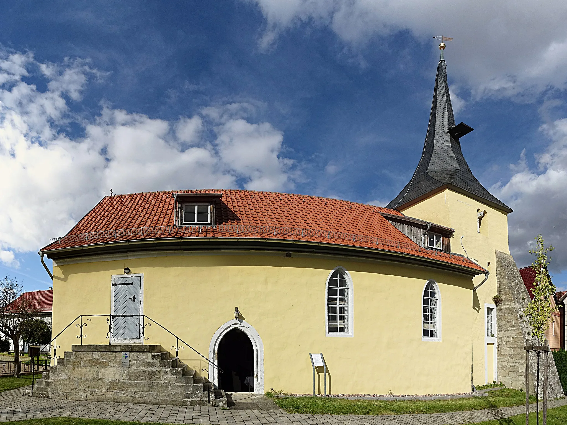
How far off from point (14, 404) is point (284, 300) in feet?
25.2

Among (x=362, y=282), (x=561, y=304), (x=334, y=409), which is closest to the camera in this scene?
(x=334, y=409)

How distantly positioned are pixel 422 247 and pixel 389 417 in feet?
26.7

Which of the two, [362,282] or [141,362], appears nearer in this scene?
[141,362]

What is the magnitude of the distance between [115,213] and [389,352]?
10.7 m

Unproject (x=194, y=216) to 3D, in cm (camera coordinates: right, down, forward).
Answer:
(-294, 12, 1545)

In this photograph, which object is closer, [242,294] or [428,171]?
[242,294]

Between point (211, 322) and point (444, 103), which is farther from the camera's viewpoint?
point (444, 103)

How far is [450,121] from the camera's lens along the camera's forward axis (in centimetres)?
2428

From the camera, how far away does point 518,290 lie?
21453mm

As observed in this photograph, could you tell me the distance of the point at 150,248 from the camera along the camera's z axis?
46.9 feet

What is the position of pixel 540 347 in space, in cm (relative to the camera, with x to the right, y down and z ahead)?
(575, 302, 1049)

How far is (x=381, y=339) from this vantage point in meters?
15.6

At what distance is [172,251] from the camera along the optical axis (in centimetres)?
1421

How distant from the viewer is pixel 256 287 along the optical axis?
14.3 meters

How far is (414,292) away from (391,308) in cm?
130

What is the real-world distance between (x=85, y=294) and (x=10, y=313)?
644 inches

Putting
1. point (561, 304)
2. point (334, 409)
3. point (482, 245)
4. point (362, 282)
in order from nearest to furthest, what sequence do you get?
point (334, 409) < point (362, 282) < point (482, 245) < point (561, 304)

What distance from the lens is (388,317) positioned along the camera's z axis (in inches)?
623

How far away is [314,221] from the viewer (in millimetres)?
16625

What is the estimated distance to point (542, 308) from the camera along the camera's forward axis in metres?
13.2

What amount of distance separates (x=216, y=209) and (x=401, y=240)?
7.13 m

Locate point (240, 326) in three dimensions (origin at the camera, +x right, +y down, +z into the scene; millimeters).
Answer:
(-1299, 3407, 14039)
